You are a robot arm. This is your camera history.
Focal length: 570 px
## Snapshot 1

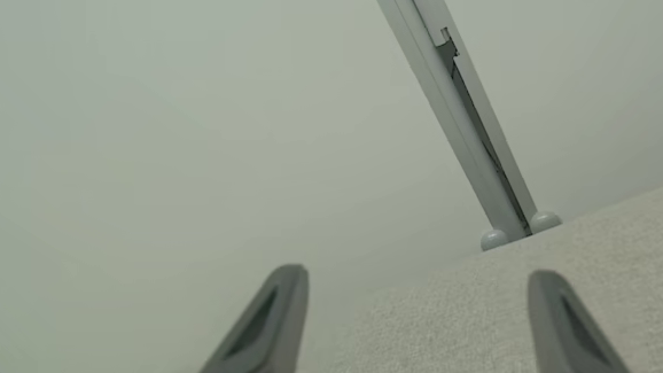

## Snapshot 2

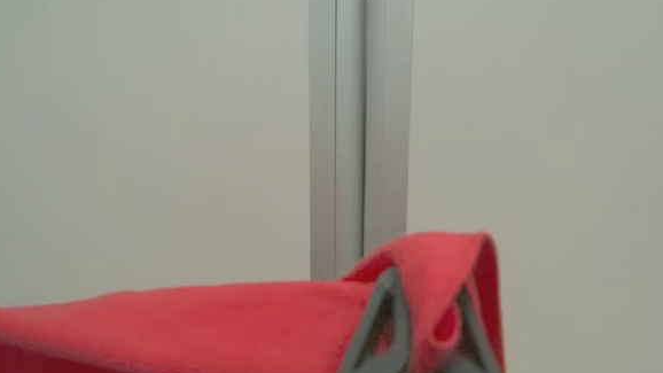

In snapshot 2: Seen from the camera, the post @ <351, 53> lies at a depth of 395 millimetres.
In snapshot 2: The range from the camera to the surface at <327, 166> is 398 millimetres.
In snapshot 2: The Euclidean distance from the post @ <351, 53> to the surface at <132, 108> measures 166 millimetres.
